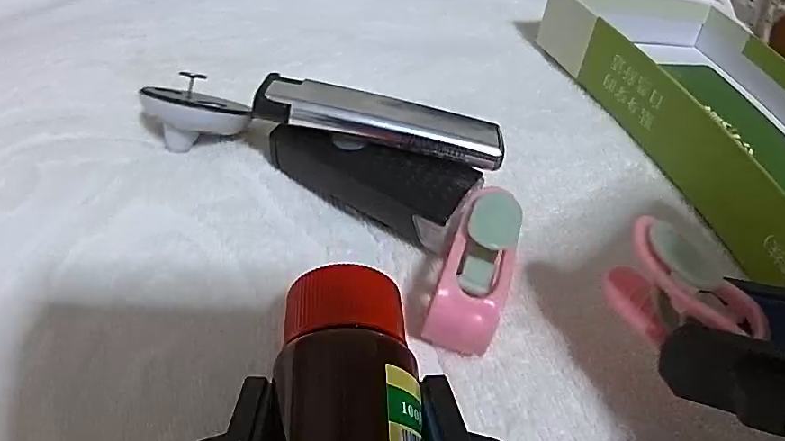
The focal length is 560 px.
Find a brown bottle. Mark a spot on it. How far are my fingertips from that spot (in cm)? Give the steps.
Where the fingertips would meet: pixel (339, 392), depth ≈ 13.1 cm
Brown bottle: pixel (343, 404), depth ≈ 9.6 cm
Ahead = object depth − fingertip depth = 9.6 − 13.1 = -3.5 cm
Right of the fingertips ≈ 0.1 cm
Down from the fingertips ≈ -0.7 cm
Distance = √(ahead² + right² + down²) = √((-3.5)² + 0.1² + (-0.7)²) = 3.6 cm
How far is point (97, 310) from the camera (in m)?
0.146
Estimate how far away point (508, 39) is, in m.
0.271
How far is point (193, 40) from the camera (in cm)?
24.7
